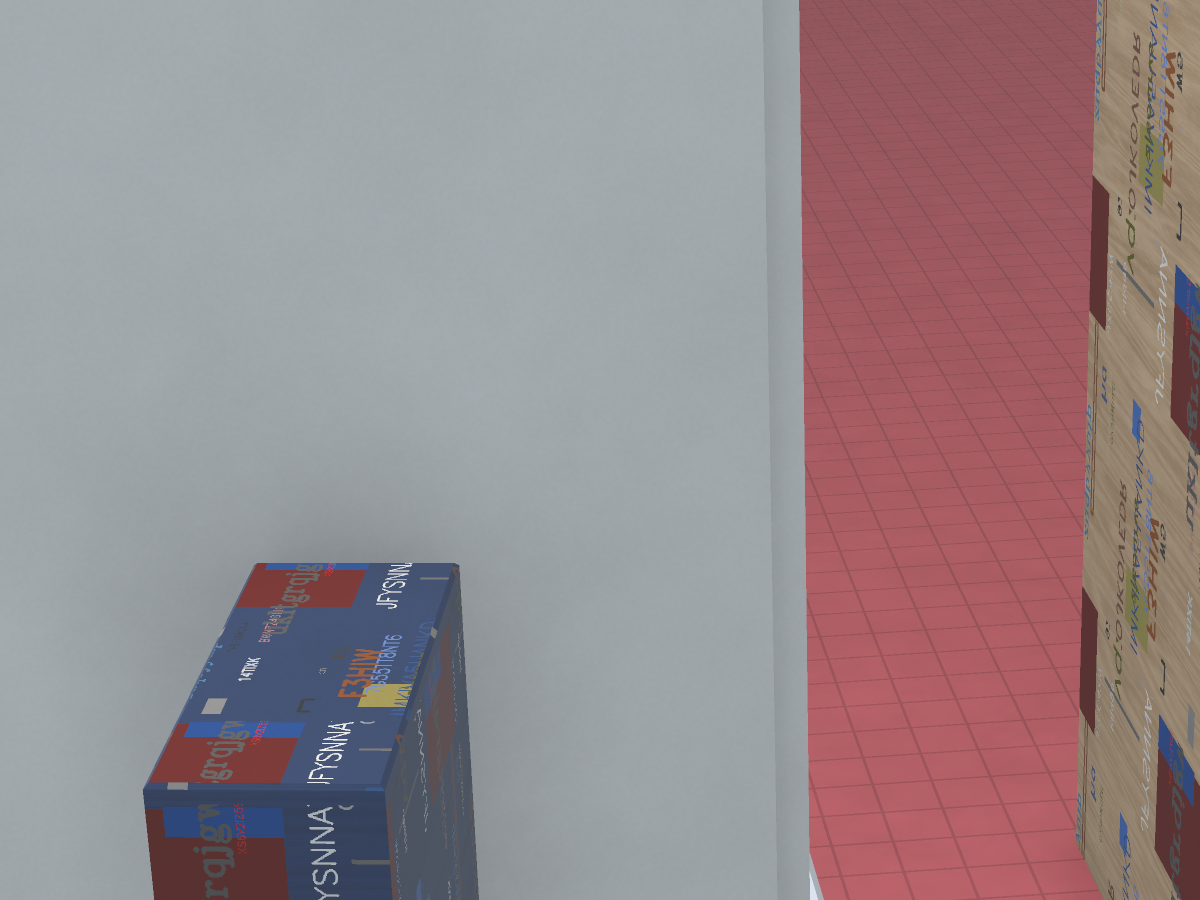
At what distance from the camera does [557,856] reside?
0.56 m

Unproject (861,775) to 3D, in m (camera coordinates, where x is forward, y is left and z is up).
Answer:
(2.204, -0.200, -0.249)

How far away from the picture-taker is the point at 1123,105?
5.975 ft

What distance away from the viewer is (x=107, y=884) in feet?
1.78

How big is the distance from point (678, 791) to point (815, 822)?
1.60m

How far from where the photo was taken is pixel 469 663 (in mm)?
539

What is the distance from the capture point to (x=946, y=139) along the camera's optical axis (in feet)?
12.91

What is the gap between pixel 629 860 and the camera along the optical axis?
1.835 feet

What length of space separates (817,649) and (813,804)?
27.5 centimetres

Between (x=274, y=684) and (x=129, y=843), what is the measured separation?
88 millimetres

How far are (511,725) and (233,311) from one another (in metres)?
0.10

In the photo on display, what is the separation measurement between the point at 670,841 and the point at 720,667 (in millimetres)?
38

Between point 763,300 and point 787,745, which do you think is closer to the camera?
point 763,300

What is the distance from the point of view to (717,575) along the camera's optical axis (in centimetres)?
54.1

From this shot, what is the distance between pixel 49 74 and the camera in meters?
0.49

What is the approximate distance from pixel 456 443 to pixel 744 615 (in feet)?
0.22

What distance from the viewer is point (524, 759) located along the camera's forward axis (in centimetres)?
54.8

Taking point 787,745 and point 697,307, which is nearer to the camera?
point 697,307

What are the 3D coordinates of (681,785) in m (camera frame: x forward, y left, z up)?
(0.556, -0.016, -0.065)

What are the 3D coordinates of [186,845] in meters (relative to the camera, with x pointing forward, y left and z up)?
(0.439, 0.063, -0.060)
